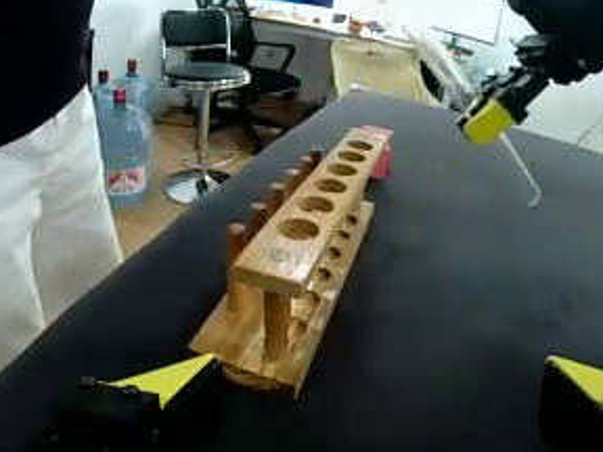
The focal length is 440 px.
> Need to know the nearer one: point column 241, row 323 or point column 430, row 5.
It's point column 241, row 323.
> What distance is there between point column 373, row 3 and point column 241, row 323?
Roughly 283.3cm.
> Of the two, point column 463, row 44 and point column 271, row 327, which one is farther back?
I'd go with point column 463, row 44.
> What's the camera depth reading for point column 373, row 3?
About 261.3cm.
